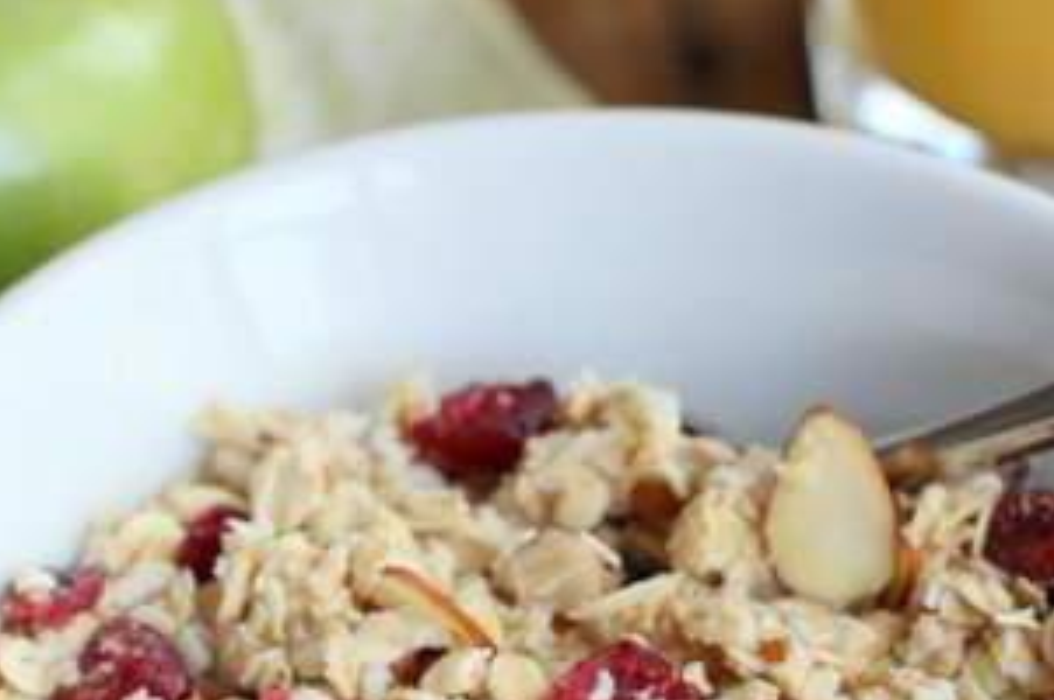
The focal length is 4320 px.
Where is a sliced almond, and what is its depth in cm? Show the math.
Pixel: (831, 516)
Opposite edges: (821, 407), (842, 607)
Apparent span = √((842 - 821)² + (607 - 407)²) = 201 px
Physical span ≈ 1.9 cm
Distance = focal length × physical span / apparent span = 4320 × 1.9 / 201 = 40.8 cm
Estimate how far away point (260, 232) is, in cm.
43.5
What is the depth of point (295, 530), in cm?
41.8
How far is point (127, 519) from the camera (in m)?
0.42
